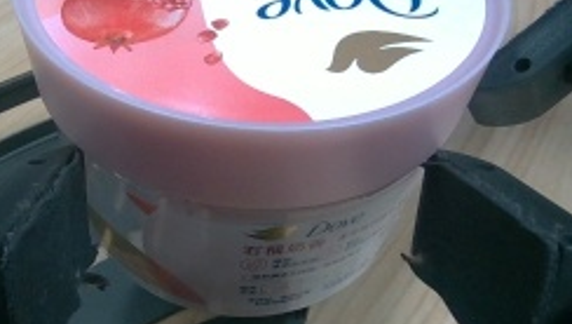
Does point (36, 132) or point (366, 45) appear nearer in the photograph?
point (366, 45)

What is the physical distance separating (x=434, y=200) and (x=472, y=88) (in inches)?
0.77

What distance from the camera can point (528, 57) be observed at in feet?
0.370

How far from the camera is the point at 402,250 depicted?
8.04 inches

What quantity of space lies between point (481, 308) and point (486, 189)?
0.059 ft

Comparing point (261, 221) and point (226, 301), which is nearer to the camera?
point (261, 221)

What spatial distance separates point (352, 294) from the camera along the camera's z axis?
0.623 ft

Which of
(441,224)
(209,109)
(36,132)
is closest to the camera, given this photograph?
(209,109)

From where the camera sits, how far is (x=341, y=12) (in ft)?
0.271

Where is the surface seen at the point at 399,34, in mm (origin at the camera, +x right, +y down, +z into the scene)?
(17, -20, 81)

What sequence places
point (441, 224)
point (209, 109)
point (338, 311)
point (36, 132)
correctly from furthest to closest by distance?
point (36, 132) > point (338, 311) > point (441, 224) > point (209, 109)

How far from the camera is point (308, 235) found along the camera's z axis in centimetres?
8.8

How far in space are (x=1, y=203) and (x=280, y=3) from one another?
53 millimetres

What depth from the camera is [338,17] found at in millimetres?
82

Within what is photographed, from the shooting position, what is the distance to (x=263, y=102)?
2.75 inches

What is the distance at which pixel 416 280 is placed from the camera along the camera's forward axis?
0.644 feet

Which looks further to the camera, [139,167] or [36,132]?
[36,132]

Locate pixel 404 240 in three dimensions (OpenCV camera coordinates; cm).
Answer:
(4.5, 3.1, 20.7)

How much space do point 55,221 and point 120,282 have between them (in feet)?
0.378

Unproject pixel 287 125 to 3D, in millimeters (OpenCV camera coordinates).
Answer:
(0, -5, 67)

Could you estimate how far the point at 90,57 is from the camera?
0.072 m
